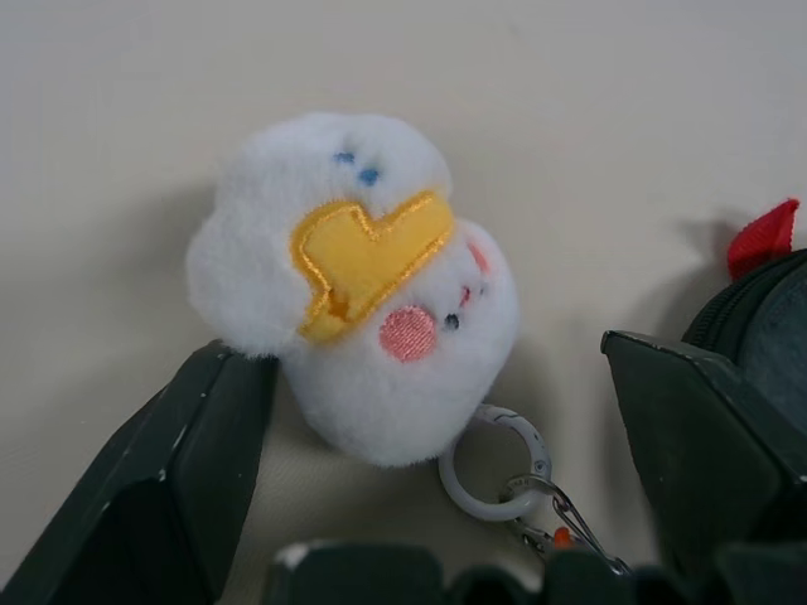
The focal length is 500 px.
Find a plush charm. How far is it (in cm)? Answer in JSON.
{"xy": [334, 264], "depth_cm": 8.0}
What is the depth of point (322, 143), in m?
0.086
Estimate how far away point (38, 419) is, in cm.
8.9
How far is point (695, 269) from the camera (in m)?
0.144
